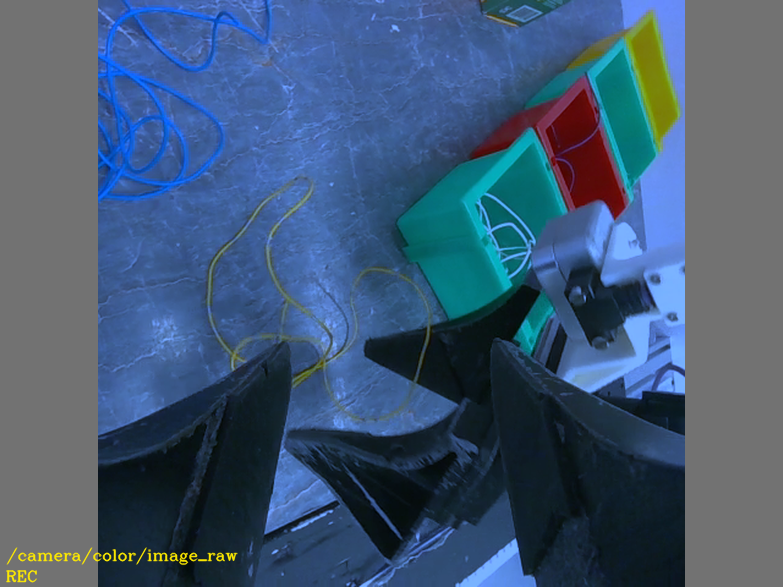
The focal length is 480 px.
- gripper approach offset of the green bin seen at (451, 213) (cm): 17.1
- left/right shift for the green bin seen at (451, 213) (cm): right 4.0
